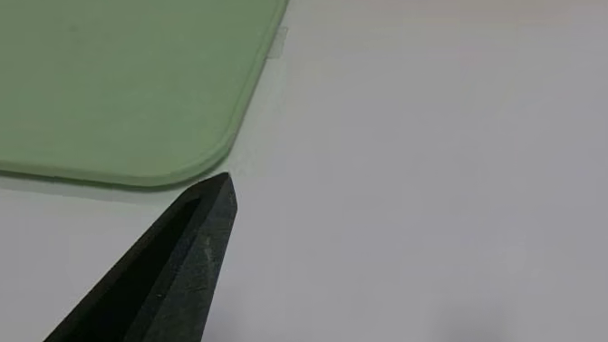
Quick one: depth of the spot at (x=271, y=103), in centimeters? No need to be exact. roughly 31 centimeters
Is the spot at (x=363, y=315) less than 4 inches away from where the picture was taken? no
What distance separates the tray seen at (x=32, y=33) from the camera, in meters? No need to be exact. roughly 0.36 meters
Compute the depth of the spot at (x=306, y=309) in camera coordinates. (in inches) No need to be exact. roughly 9 inches
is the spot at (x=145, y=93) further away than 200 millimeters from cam yes
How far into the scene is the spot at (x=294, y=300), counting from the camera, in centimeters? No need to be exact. roughly 23 centimeters
